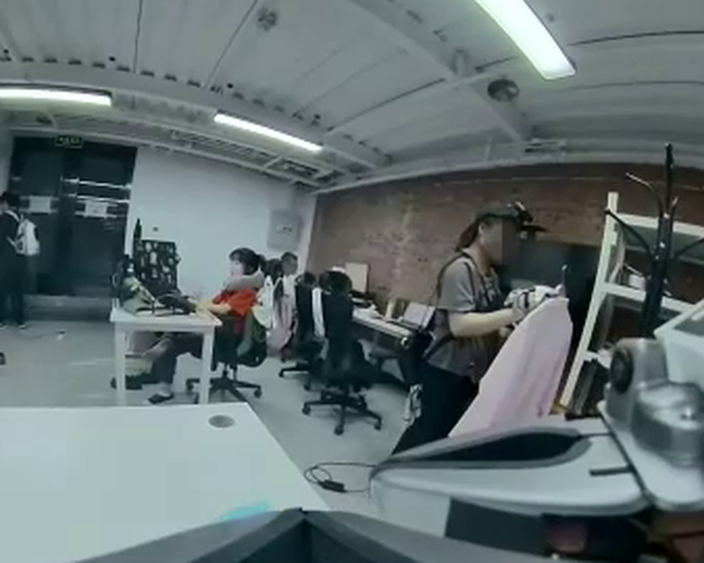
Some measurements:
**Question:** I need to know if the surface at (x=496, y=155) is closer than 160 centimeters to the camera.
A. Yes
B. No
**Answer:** B

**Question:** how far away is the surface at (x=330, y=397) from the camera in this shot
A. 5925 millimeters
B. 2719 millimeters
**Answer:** B

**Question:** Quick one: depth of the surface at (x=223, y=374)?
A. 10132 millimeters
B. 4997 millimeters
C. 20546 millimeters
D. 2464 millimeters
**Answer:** D

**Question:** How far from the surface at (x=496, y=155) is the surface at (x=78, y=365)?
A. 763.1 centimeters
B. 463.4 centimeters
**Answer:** B

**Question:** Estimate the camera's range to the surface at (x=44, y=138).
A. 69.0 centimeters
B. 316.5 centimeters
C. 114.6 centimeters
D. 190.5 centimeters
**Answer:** B

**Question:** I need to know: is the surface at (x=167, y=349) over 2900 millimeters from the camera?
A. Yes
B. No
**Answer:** B

